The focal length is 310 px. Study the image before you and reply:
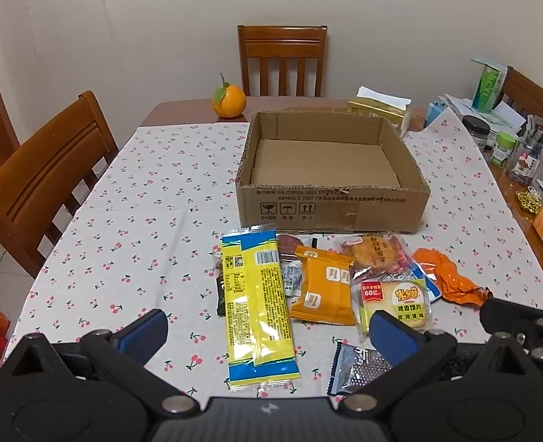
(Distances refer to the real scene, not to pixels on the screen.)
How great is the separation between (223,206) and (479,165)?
1.674ft

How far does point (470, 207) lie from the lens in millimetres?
463

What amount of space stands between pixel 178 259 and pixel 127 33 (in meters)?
1.372

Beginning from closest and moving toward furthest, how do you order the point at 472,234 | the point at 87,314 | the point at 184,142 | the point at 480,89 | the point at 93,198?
1. the point at 87,314
2. the point at 472,234
3. the point at 93,198
4. the point at 184,142
5. the point at 480,89

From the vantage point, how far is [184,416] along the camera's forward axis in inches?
2.14

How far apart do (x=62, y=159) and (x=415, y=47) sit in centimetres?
146.9

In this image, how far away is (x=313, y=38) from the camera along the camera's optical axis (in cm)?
117.0

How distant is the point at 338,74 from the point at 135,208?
122.1 centimetres

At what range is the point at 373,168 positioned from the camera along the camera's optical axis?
1.689ft

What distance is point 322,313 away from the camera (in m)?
0.304

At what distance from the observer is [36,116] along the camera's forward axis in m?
1.439

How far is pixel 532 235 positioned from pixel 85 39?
1862mm

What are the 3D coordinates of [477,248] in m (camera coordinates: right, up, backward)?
(0.312, -0.036, -0.392)

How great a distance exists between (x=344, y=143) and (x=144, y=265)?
1.388ft

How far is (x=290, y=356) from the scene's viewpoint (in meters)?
0.277

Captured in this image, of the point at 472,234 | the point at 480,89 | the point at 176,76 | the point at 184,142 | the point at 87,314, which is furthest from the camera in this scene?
the point at 176,76

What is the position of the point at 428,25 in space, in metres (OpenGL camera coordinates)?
(0.729, 0.925, -1.101)

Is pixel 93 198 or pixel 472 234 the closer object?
pixel 472 234

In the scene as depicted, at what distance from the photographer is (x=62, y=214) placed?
1.813 ft

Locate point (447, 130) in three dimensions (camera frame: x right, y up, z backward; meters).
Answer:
(0.394, 0.208, -0.596)

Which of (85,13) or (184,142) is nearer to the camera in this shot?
(184,142)

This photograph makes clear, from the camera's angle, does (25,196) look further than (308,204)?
Yes

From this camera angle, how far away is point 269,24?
118.2 centimetres
